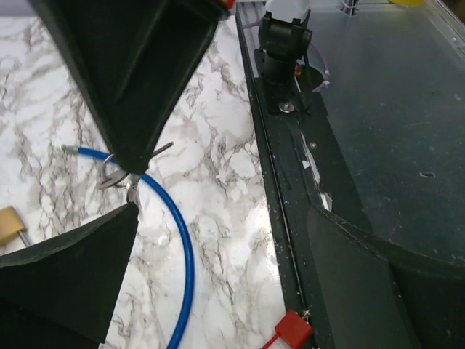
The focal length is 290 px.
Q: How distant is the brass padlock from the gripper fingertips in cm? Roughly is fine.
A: 39
